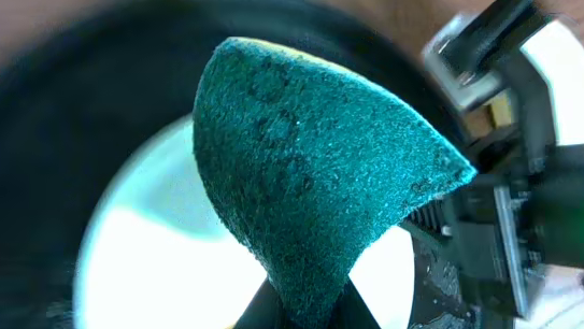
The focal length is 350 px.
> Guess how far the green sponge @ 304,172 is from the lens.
2.9 inches
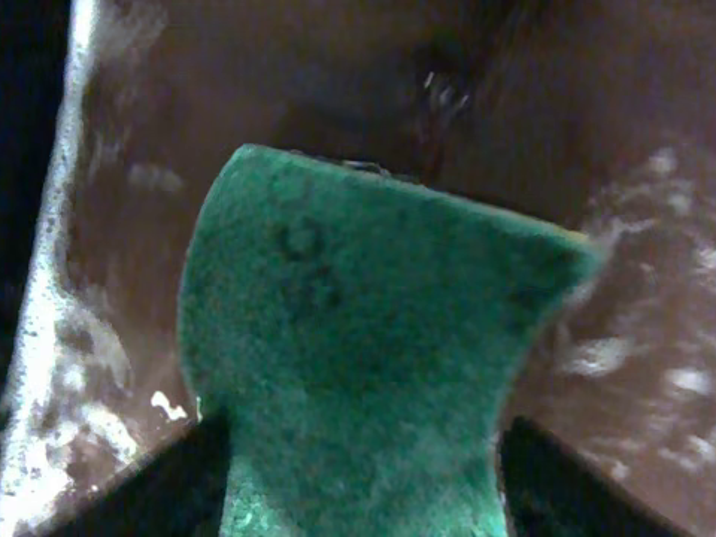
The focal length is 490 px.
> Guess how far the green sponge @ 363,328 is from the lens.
3.5 inches
